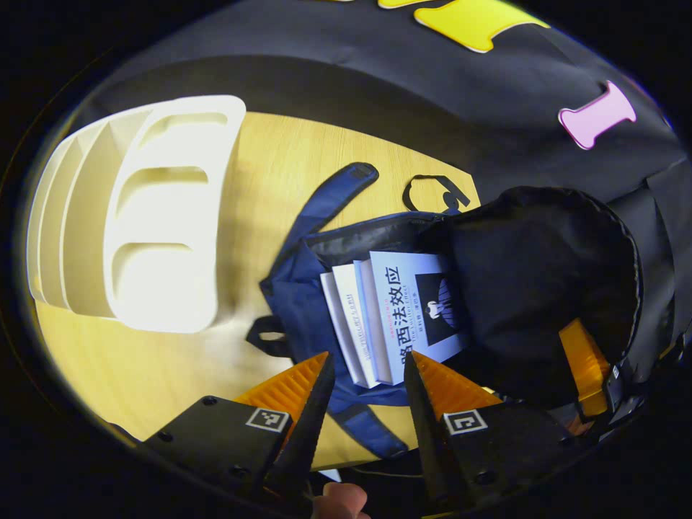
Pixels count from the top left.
Q: The point at (416, 114) vs the point at (381, 411): how much deeper into the scene is the first?
A: 0.051 m
Q: Please tell me the depth of the point at (311, 369) as seen from the camera.
A: 0.119 m
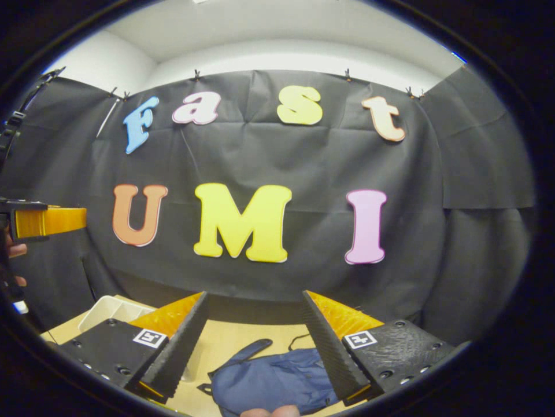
Q: Please tell me the depth of the point at (144, 136) as seen from the camera.
A: 0.699 m
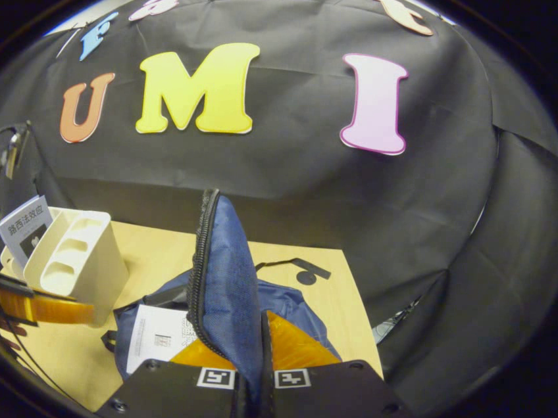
Q: Please tell me the depth of the point at (364, 289) as seen from the camera.
A: 0.789 m
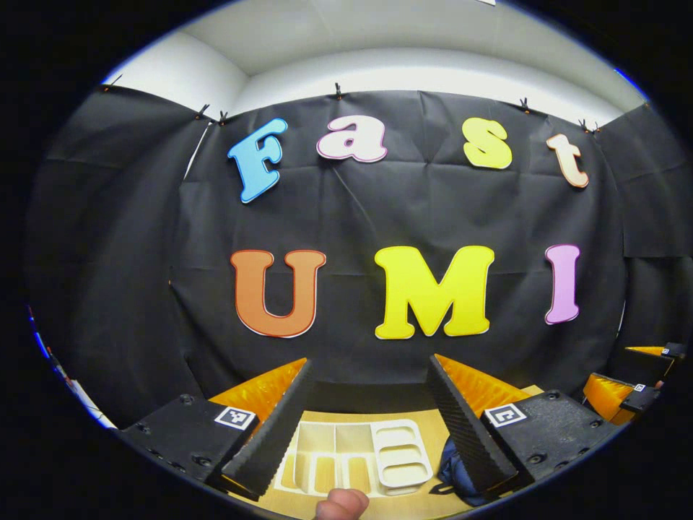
Q: Please tell me the depth of the point at (411, 396) as seen from the camera.
A: 0.576 m
